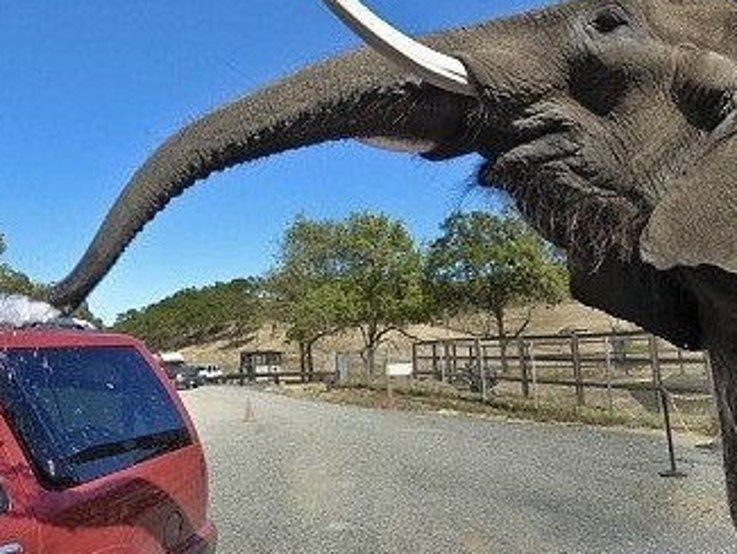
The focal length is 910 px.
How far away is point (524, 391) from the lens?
75.5 feet

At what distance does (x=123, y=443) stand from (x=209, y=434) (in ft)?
49.0

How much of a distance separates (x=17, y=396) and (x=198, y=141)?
1.62 metres

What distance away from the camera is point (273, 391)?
43.1 m

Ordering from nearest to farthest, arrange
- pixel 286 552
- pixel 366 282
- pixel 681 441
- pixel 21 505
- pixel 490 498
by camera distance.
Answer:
pixel 21 505
pixel 286 552
pixel 490 498
pixel 681 441
pixel 366 282

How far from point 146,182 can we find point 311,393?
35.9m

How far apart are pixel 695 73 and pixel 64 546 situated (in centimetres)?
268

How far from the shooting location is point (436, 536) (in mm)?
7745

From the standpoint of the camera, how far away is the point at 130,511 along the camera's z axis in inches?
157

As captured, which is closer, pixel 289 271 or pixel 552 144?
pixel 552 144

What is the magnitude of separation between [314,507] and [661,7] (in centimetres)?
771

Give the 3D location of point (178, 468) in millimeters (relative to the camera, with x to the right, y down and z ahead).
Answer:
(-987, 992, 4670)

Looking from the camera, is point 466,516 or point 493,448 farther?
point 493,448

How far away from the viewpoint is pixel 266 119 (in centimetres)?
247

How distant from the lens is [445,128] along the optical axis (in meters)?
2.56

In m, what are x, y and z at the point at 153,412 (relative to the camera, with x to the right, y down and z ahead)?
(-1.13, 0.71, 4.73)

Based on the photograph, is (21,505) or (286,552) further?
(286,552)

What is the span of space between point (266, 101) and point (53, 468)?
1.86m

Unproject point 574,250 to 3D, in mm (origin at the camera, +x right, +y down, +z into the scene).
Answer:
(580, -72, 2594)

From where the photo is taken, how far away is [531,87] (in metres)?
2.51

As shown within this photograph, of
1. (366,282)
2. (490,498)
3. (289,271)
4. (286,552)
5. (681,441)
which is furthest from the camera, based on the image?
(289,271)

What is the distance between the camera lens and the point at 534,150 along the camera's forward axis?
98.0 inches

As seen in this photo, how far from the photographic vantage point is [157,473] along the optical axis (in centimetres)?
439
